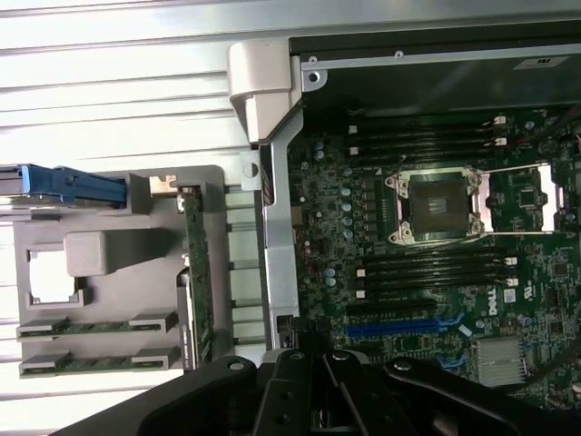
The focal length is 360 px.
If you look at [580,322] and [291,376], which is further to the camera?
[580,322]

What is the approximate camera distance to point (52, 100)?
1.215 feet

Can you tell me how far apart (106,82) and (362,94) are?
0.886 ft

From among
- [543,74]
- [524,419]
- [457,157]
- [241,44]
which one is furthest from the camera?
[457,157]

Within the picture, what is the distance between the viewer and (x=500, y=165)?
1.163ft

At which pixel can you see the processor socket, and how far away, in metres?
(441, 206), 0.352 metres

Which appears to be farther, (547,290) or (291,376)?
(547,290)

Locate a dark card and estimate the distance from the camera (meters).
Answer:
(194, 273), 0.295 meters

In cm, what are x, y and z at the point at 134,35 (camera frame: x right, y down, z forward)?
(-16.1, -19.5, 36.9)

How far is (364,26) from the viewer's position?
1.199 ft

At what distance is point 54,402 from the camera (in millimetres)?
373

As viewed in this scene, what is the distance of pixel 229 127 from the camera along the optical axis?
0.371 metres

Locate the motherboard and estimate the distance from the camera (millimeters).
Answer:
[326, 183], 353 millimeters

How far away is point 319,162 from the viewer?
35.2cm

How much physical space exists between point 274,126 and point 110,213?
206 millimetres

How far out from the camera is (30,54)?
369mm

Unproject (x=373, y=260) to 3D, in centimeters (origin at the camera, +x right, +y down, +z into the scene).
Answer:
(8.3, 3.7, 35.1)

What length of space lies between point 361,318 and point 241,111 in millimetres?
231

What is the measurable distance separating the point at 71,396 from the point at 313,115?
380 millimetres

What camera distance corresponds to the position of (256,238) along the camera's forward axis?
37.2 centimetres

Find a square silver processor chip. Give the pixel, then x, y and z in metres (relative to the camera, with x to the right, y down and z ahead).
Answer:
[50, 277], at (-0.237, 0.054, 0.351)
